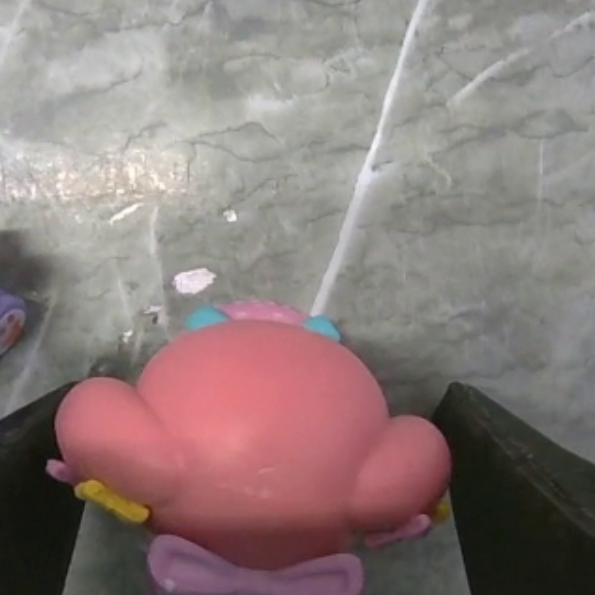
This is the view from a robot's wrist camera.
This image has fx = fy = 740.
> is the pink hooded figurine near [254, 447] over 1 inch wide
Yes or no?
yes
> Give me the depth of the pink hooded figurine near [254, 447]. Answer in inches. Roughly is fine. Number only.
4
